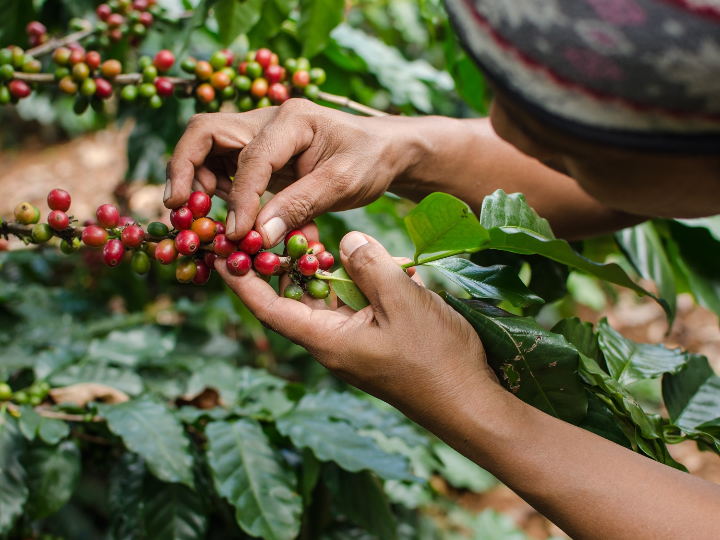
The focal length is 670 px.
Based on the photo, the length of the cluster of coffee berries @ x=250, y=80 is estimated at 11.5 cm.
